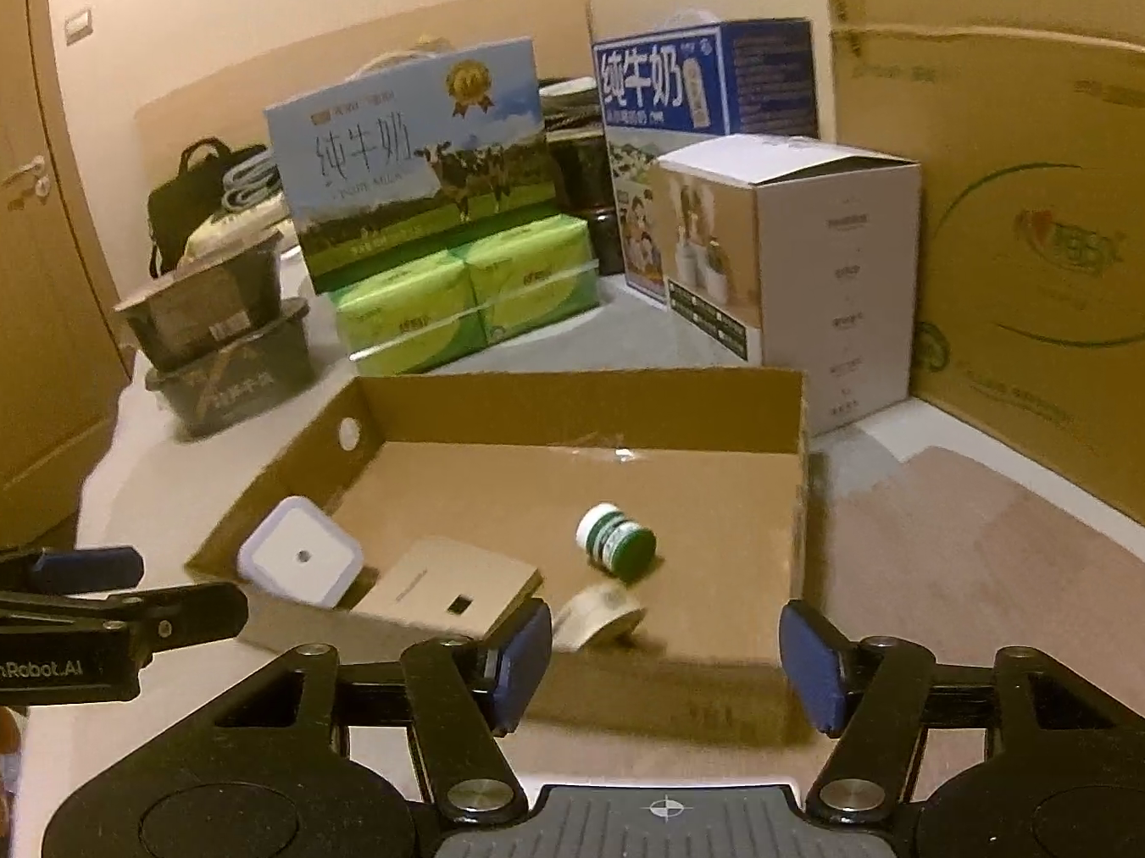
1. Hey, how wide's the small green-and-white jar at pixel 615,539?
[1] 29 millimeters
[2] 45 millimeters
2
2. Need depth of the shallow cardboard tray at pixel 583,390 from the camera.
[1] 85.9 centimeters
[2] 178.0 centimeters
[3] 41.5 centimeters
3
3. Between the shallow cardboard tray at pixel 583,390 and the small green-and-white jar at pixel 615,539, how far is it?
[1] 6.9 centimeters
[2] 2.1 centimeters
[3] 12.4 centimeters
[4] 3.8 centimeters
3
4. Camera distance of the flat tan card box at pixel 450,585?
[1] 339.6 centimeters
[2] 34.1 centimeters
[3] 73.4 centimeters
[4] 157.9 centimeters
2
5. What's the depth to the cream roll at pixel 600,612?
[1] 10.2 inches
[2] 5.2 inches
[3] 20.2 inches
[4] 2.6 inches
1
